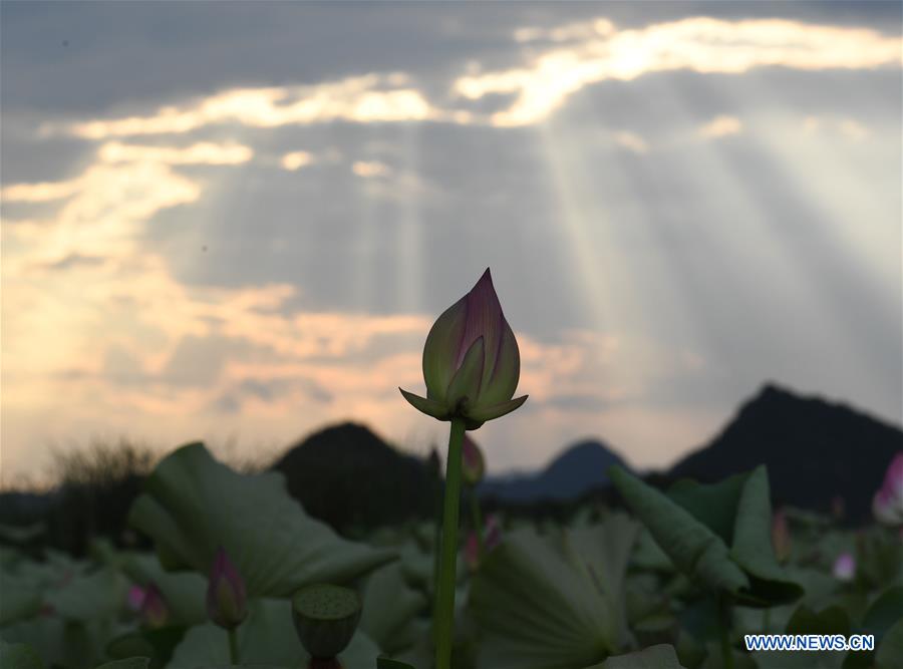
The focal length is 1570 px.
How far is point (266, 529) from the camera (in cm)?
200.7
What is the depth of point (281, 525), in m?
2.016
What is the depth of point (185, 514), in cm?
208.0
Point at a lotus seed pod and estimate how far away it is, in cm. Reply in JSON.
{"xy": [325, 619], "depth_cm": 150.5}
